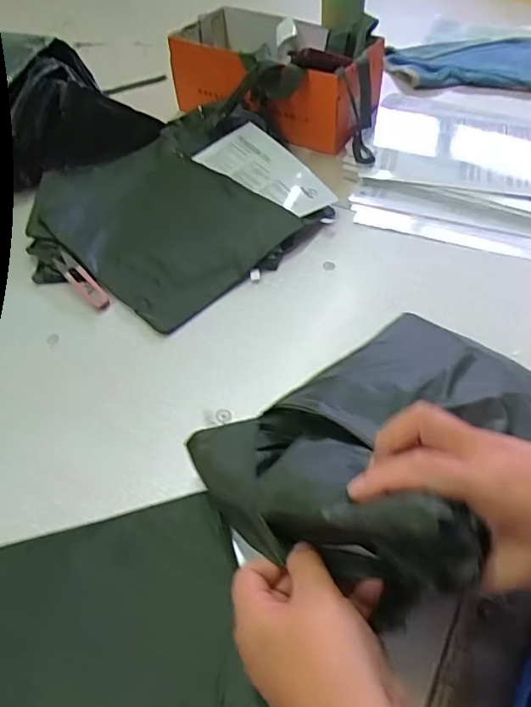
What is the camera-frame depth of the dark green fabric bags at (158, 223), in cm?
68.1
